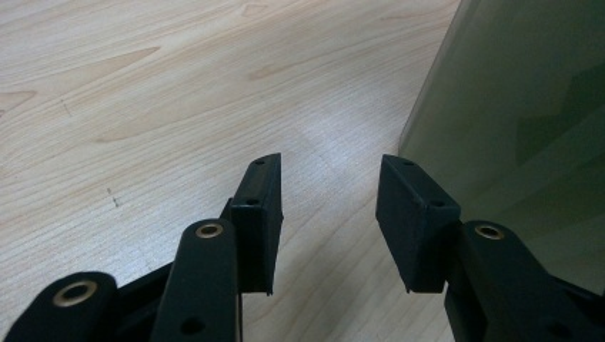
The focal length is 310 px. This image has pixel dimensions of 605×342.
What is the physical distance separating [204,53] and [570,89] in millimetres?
187

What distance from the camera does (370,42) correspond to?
0.219m

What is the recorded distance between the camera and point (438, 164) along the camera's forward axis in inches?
5.02

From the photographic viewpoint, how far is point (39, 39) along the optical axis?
193mm

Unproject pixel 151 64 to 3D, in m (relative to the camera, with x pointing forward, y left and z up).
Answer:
(0.191, 0.093, 0.066)

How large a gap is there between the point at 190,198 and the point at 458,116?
0.124 m

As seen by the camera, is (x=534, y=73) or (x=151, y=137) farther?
(x=151, y=137)

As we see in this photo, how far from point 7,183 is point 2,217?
18 mm

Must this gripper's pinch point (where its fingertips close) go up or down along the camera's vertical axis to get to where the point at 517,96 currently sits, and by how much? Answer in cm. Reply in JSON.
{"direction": "up", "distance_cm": 3.1}

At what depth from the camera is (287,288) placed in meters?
0.135

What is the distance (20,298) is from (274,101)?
14.7 cm

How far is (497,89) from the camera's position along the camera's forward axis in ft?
0.326

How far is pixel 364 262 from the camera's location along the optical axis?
0.144m

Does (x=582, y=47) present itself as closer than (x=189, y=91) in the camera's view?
Yes

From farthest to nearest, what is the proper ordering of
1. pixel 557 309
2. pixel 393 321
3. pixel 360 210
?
pixel 360 210
pixel 393 321
pixel 557 309

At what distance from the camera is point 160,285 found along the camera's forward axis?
67 millimetres

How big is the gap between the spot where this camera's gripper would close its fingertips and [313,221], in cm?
4.2

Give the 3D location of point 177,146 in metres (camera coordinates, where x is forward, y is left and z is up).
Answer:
(0.165, 0.067, 0.013)

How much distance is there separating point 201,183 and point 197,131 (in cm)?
3.2

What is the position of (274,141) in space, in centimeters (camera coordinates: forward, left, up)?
(17.2, 1.5, 1.6)

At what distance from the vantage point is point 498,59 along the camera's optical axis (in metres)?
0.096

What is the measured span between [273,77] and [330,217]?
0.097 metres

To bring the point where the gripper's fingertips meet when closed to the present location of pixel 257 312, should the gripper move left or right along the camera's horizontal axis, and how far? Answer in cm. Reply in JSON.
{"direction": "left", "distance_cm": 2.8}

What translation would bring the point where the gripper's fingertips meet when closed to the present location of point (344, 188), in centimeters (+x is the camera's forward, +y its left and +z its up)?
(4.8, -1.2, -0.2)

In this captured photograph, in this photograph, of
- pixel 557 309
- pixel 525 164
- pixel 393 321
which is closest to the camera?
pixel 557 309

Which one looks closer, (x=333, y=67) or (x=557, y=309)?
(x=557, y=309)

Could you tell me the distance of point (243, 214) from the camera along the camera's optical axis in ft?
0.243
